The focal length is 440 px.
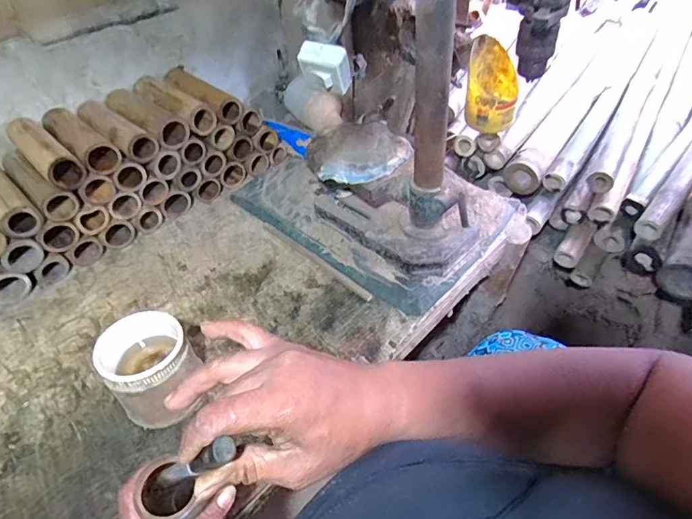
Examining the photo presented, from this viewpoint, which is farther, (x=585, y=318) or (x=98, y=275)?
(x=585, y=318)

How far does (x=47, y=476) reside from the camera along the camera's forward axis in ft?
1.80

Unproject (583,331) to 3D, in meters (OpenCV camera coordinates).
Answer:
(0.603, 0.183, 1.091)

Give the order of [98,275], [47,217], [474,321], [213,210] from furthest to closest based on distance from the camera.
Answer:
[474,321], [213,210], [98,275], [47,217]

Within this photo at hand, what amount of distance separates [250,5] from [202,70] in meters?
0.18

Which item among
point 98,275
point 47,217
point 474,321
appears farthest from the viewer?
point 474,321

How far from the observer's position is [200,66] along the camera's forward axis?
0.93 meters

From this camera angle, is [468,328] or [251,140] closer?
[251,140]

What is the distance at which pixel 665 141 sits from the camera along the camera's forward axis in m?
1.08

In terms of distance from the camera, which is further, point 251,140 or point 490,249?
point 251,140

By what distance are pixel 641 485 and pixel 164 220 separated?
81.6 cm

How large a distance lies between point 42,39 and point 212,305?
1.717 feet

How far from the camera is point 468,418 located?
30.9 cm

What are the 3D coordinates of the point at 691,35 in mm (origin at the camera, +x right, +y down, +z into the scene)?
(1181, -766, 1453)

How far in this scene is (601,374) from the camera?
1.093 feet

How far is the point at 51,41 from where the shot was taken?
758 millimetres

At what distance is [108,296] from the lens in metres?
0.73

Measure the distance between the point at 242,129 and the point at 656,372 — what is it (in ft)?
2.57

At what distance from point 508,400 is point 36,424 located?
0.60 m

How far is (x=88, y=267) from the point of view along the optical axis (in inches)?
31.01

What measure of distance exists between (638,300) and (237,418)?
1.07m

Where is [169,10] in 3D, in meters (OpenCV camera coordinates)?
(-0.336, -0.475, 0.858)

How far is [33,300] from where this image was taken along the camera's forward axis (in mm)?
729
